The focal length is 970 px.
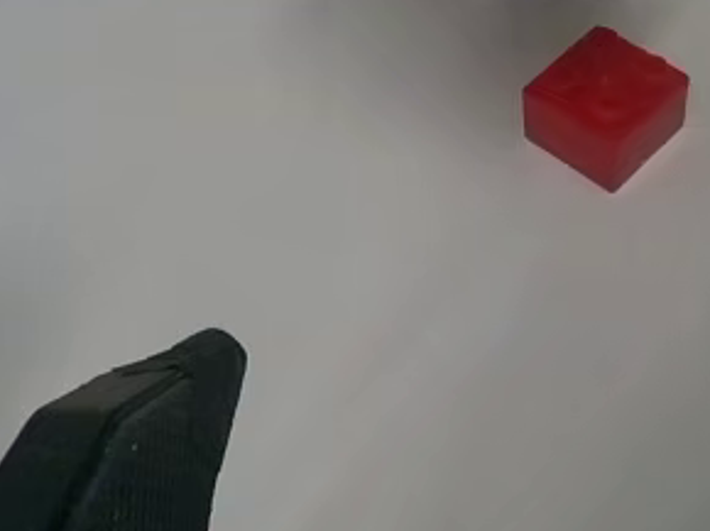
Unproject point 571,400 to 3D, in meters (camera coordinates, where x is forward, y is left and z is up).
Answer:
(0.219, -0.050, -0.031)

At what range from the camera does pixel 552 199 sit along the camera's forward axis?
0.252 m

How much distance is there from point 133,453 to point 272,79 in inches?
9.04

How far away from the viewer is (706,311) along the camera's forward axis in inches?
8.79

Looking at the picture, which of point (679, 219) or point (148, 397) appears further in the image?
point (679, 219)

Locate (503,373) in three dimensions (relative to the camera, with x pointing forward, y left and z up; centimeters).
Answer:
(22.7, -3.5, -2.6)

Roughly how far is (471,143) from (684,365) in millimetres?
88

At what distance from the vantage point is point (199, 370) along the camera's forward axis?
0.094 metres

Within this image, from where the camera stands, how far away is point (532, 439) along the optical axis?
0.707ft

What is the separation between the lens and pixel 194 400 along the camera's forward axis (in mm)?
91

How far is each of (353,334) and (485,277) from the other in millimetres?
36

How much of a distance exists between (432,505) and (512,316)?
0.167 ft

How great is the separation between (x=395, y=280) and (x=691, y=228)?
0.251ft

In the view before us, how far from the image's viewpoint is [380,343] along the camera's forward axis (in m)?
0.238

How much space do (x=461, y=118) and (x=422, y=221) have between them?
0.036 meters

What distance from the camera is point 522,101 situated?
0.254 meters

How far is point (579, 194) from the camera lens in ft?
0.821

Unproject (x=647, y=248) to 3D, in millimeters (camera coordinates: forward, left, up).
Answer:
(237, -74, 4)

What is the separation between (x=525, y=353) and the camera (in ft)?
0.748
